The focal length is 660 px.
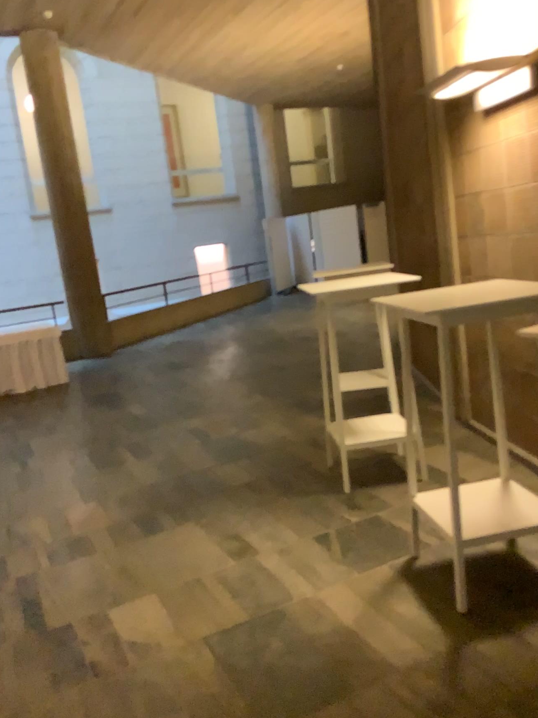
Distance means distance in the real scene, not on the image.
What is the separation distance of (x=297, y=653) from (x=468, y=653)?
59 cm

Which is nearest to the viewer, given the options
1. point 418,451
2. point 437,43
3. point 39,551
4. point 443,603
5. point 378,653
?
point 378,653

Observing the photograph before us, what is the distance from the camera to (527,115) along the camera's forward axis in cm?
328

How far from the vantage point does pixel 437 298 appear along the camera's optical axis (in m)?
2.52

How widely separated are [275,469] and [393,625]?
1807mm

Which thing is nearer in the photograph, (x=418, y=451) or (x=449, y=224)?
(x=418, y=451)

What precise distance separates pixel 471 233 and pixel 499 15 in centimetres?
126

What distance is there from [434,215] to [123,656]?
12.4 feet

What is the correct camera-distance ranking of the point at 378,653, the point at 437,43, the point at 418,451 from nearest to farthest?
the point at 378,653 → the point at 418,451 → the point at 437,43

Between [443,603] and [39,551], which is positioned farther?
[39,551]

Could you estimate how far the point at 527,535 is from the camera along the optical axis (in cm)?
293

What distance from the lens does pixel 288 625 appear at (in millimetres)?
2573

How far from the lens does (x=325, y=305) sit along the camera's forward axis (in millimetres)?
3668

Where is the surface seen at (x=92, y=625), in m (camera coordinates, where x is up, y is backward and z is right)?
(-1.09, -2.73, -0.73)

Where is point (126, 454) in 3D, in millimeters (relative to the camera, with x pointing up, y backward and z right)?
(-701, -4863, -1048)

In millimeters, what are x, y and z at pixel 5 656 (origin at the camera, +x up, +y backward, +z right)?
(-1162, -2600, -1031)

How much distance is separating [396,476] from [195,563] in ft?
4.59

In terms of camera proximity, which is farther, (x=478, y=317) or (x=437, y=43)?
(x=437, y=43)

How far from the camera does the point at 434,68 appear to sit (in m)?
4.41

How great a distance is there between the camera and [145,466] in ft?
15.0

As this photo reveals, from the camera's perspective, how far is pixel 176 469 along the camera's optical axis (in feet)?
14.6

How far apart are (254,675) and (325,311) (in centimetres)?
197

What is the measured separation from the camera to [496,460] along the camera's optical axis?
2797 mm
